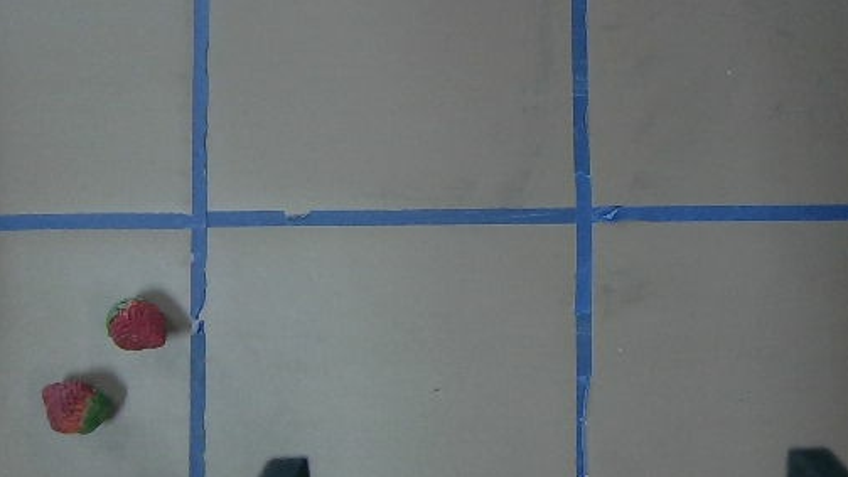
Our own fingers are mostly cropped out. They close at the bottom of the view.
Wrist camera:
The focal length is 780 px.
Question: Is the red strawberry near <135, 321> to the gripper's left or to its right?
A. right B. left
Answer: B. left

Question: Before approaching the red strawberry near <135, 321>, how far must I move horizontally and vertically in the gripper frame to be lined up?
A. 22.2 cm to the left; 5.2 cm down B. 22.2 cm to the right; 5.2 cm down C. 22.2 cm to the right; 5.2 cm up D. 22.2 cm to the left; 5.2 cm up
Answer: A. 22.2 cm to the left; 5.2 cm down

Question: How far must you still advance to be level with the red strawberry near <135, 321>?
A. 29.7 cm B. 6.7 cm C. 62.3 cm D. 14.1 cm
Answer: A. 29.7 cm

